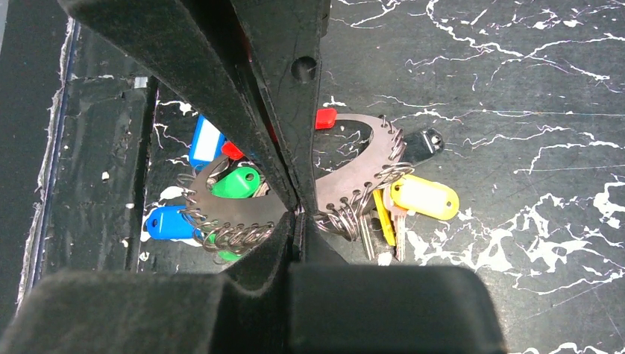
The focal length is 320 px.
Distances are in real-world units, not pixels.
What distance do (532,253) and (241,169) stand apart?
0.20 meters

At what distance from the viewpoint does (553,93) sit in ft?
0.75

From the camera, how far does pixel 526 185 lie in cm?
21.8

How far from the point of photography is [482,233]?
21.3 cm

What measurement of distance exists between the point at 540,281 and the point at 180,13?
0.808ft

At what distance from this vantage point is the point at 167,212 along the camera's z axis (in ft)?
0.70

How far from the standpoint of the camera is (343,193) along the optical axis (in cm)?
17.2

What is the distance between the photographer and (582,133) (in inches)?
8.74

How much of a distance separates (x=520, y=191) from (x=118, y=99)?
0.30 m

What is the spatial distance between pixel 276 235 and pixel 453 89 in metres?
0.19

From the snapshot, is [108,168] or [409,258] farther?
[108,168]

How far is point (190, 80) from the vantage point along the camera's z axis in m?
0.09

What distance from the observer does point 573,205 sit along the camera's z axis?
214 millimetres

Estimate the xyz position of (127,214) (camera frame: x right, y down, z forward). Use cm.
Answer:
(-13.2, 2.7, 22.9)

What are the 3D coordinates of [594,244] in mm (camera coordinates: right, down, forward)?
(185, 45, 209)

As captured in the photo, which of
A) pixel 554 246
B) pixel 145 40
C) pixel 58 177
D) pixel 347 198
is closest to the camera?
pixel 145 40

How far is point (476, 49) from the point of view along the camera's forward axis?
0.772ft

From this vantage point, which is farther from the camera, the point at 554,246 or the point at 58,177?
the point at 58,177

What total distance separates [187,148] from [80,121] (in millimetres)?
88

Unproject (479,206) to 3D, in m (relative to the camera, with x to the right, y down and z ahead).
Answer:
(0.113, 0.020, 0.216)

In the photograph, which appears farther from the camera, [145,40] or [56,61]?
[56,61]

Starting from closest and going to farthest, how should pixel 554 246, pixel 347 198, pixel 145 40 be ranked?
pixel 145 40, pixel 347 198, pixel 554 246
